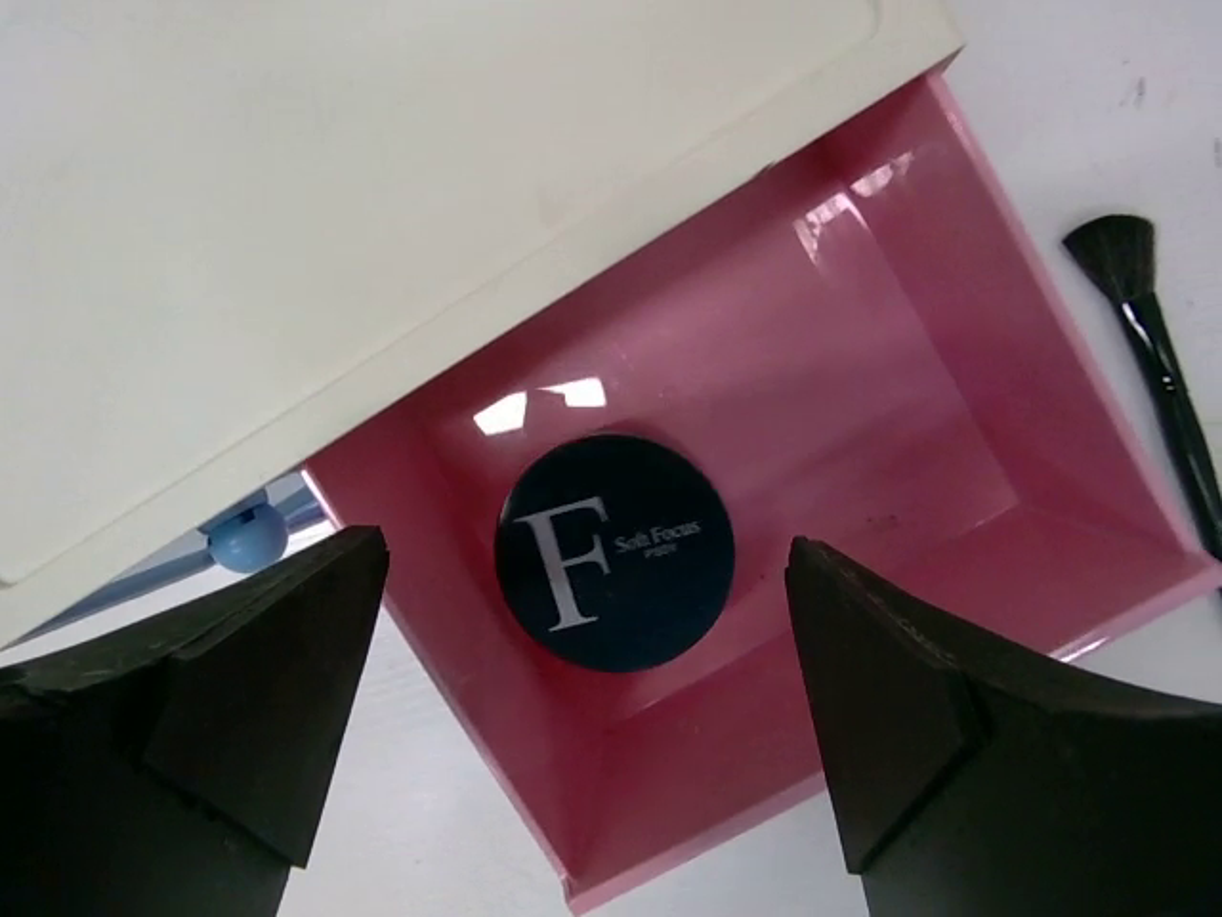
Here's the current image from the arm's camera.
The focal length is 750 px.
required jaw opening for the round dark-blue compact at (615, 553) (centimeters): 6.8
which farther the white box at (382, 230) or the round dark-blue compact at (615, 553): round dark-blue compact
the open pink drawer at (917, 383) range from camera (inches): 8.6
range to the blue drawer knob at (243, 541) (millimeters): 193
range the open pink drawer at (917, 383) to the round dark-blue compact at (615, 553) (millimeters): 101
